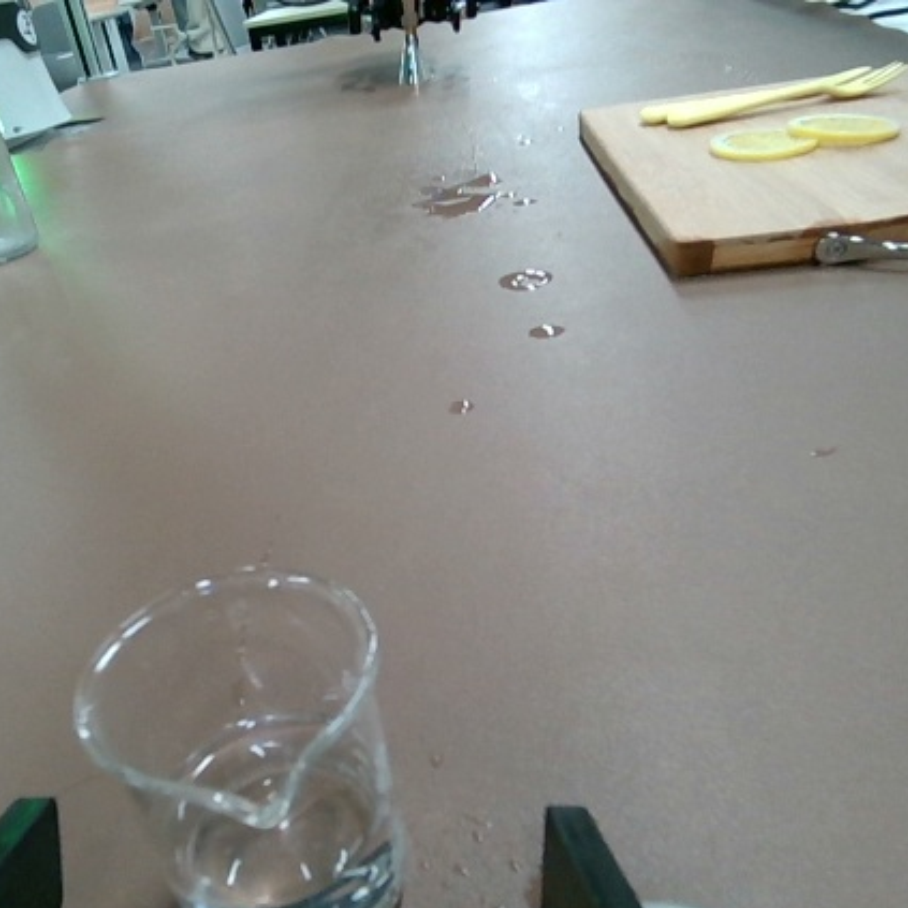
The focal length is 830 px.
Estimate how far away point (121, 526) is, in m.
0.278
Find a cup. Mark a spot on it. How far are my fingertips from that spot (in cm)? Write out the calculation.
Where the fingertips would meet: pixel (308, 821), depth ≈ 16.4 cm
Cup: pixel (243, 773), depth ≈ 18.3 cm
Ahead = object depth - fingertip depth = 18.3 - 16.4 = 1.9 cm
Right of the fingertips ≈ -1.6 cm
Down from the fingertips ≈ -0.4 cm
Distance = √(ahead² + right² + down²) = √(1.9² + (-1.6)² + (-0.4)²) = 2.5 cm
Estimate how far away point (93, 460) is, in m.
0.321
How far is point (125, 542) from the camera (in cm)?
27.0
